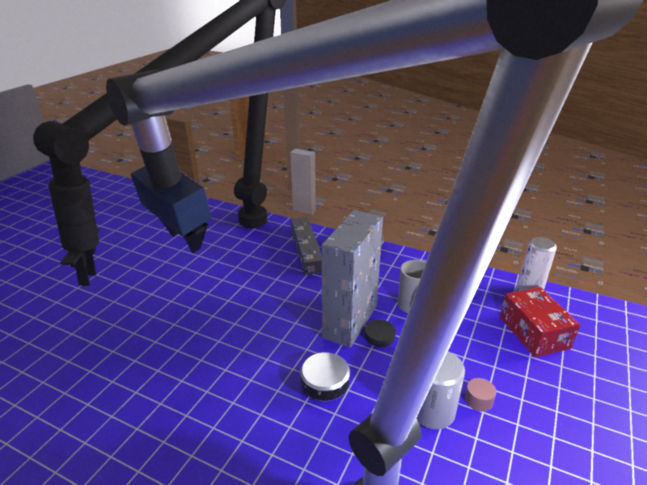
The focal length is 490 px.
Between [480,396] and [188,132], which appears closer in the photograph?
[480,396]

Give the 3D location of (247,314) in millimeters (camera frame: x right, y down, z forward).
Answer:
(-156, 149, 1016)

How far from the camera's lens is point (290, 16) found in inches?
95.64

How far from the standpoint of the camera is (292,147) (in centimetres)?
281.2

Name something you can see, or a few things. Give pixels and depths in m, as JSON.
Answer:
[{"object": "can", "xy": [536, 263], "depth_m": 0.995}, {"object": "cap", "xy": [380, 333], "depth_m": 0.944}, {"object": "box", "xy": [350, 276], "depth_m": 0.846}, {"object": "cylinder", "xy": [480, 394], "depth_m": 0.806}]

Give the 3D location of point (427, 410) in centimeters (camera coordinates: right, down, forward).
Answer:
(16.1, 26.0, 76.2)

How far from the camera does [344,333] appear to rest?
922 mm

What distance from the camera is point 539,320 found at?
90.6 centimetres

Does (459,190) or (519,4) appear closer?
(519,4)

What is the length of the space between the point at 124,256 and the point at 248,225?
31.4 cm

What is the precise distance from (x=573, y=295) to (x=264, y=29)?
35.68 inches

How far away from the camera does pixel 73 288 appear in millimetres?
1090

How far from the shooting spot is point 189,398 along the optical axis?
83.8 cm

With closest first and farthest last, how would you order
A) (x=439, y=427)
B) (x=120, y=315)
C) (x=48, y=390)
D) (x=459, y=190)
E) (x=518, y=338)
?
(x=459, y=190) < (x=439, y=427) < (x=48, y=390) < (x=518, y=338) < (x=120, y=315)

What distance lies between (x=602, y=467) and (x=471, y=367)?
244 millimetres

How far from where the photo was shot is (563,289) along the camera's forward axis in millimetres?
1082

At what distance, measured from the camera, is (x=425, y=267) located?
403 mm

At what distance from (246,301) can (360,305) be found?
0.267 metres
